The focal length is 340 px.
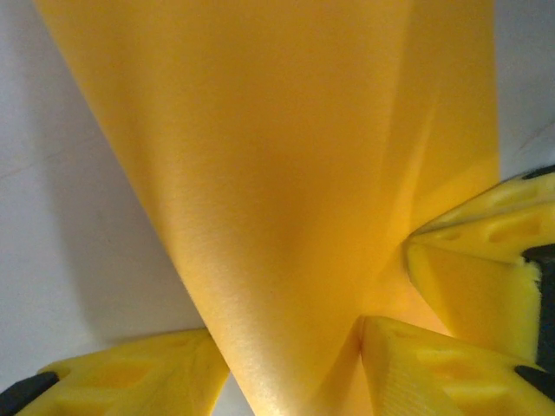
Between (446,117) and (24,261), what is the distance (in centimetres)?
10.0

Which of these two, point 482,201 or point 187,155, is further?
point 482,201

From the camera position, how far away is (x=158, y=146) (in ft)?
0.218

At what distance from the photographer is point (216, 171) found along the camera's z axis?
0.071m

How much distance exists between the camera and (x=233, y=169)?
72mm

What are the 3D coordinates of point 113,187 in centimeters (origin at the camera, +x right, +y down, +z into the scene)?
(-3.3, -0.4, 6.8)

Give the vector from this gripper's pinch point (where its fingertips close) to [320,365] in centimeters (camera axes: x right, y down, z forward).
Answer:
(1.0, 0.9, 0.2)

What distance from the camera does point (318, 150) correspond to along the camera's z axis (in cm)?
7.7

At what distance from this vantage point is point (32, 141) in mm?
61

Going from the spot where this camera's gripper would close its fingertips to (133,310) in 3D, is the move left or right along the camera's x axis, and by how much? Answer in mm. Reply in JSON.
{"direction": "left", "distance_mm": 35}

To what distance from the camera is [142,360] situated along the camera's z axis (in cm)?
7.0

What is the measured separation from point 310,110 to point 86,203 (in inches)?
1.95

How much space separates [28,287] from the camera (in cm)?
6.9

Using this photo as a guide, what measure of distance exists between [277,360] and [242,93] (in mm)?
67

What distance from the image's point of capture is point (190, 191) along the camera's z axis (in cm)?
7.1

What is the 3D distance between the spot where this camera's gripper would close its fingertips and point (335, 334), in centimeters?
1.4

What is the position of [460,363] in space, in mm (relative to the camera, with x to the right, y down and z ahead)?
(38, 32, 70)

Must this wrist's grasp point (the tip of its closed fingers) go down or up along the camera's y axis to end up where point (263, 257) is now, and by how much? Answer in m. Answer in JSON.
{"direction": "up", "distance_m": 0.023}

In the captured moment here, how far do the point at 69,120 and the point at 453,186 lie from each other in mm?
93

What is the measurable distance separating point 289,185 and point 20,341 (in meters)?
0.067

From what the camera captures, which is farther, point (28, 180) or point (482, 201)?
point (482, 201)

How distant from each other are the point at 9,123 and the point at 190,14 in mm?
37

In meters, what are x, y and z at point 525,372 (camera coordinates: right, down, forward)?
(0.045, 0.030, 0.061)

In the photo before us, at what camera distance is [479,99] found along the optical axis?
8.7 cm

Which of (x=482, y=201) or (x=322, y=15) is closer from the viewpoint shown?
(x=322, y=15)
